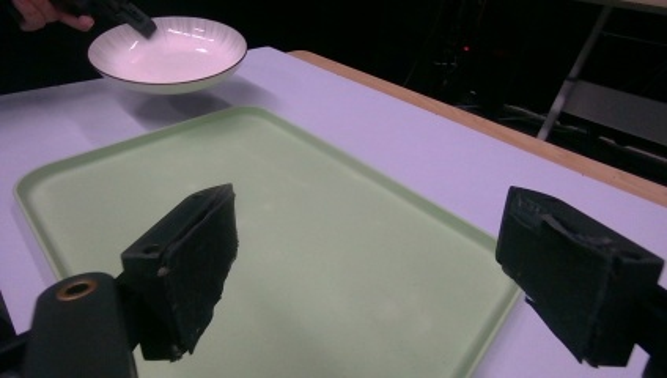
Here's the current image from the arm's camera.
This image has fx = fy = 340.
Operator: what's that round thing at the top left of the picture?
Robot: it's a shallow white bowl with a dark rim.
Operator: Along the optical axis, what's the offset from the spot at pixel (331, 352) to the bowl at pixel (169, 51)? I need it in millimeters. Reply in plain English.
Robot: Just about 255 millimetres.
Operator: How far from the tray at pixel (315, 189) is the bowl at pixel (169, 51)? I need it in millimeters. Reply in plain English.
Robot: About 311 millimetres, straight-line.
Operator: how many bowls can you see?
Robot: there's just one bowl.
Operator: What is the distance between the camera and the tray at pixel (315, 189)? I need it in millimeters. Reply in plain English.
Robot: About 339 millimetres from the camera.
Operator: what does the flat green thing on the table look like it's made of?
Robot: it looks like it's made of plastic.
